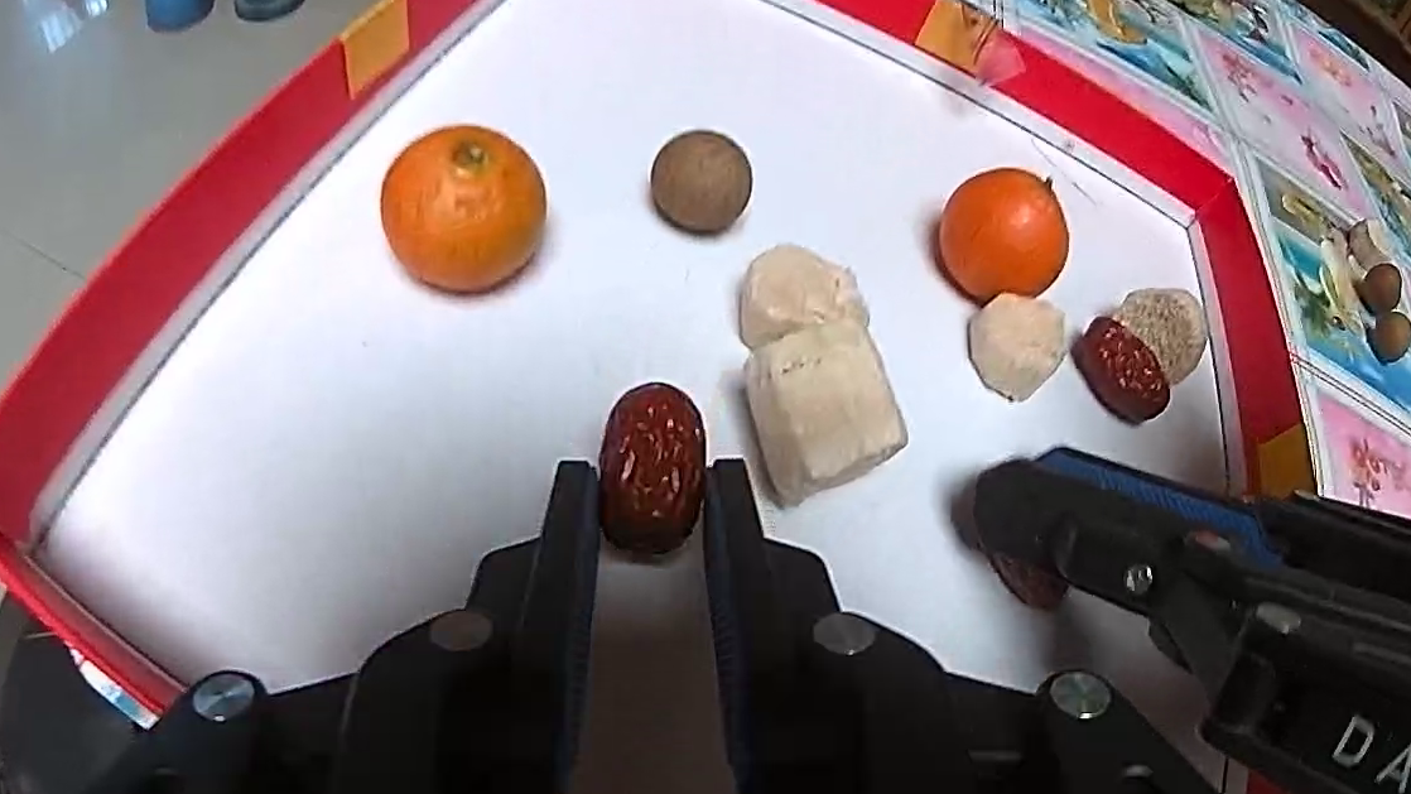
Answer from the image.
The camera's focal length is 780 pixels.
Operator: If someone blew on the red date from the side facing away from the middle of the photo, which way would it drift in the image, left or right?
Robot: left
Operator: To centre the red-rimmed white tray @ (174, 244) in a zoomed-in view, which direction should the view window pan, right or left?
Robot: left
Operator: To nest the brown longan onto the red date, which horizontal direction must the brown longan move as the camera sees it: right or left?
Robot: right
Operator: If this image were projected onto a see-through screen, is the red-rimmed white tray @ (174, 244) on the left or right for viewers on the projector's side?
Robot: left
